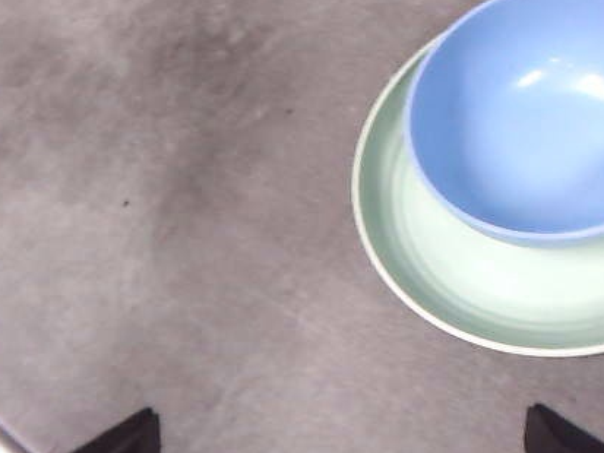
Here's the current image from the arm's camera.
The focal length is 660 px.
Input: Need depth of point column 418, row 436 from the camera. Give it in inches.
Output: Around 12.3in.
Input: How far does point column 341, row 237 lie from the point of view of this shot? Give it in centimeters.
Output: It's 37.2cm away.
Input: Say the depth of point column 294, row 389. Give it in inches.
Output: The depth is 13.6in.
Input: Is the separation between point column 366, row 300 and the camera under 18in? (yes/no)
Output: Yes.
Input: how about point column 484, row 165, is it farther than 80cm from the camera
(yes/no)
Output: No.
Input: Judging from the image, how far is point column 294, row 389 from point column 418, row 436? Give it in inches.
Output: Estimated: 2.8in.
